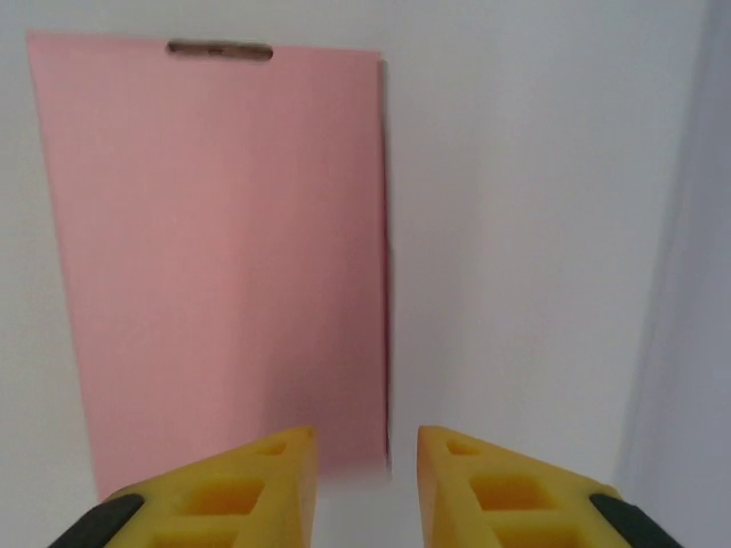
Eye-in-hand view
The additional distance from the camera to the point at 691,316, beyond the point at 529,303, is eleven centimetres.
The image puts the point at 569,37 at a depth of twenty-seven centimetres.
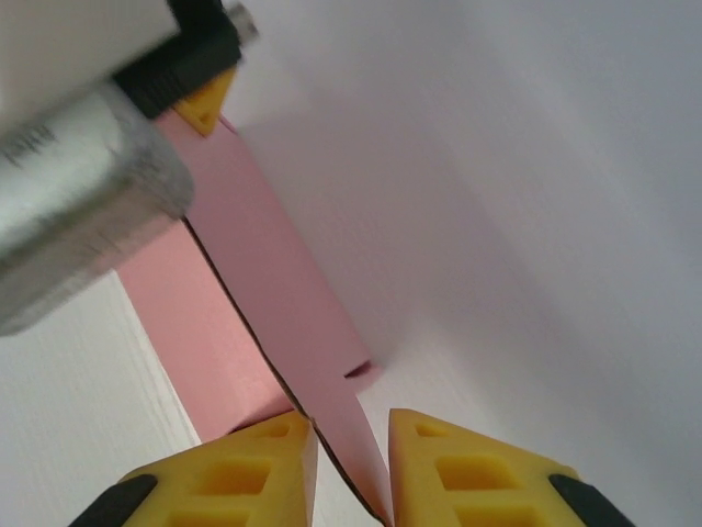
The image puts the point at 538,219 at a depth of twenty-one centimetres.
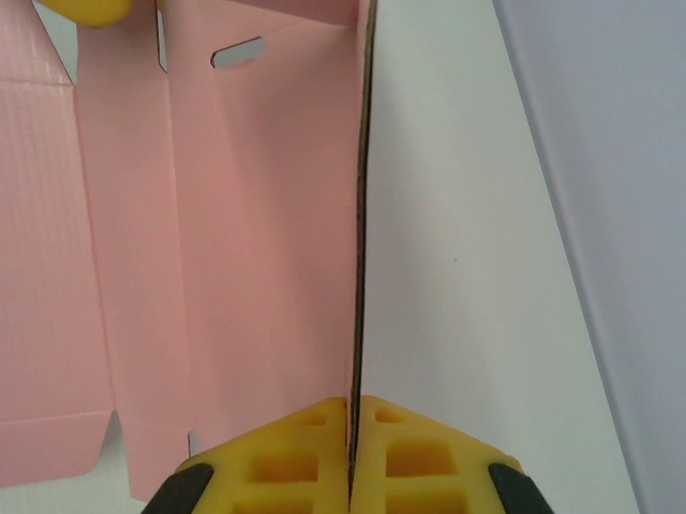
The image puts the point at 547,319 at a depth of forty-one centimetres.
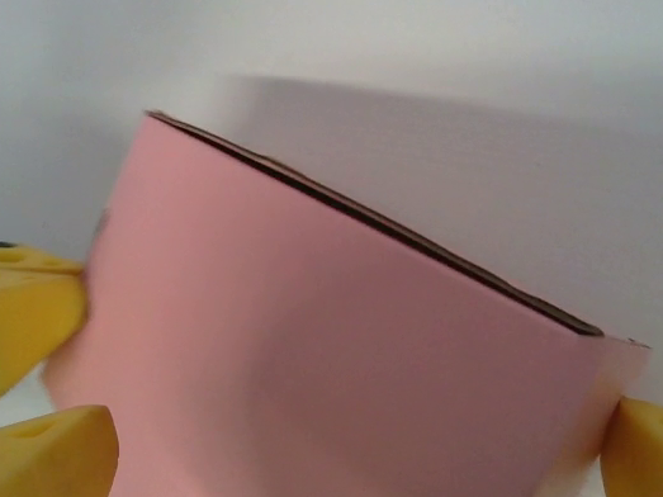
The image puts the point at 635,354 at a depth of ten centimetres.
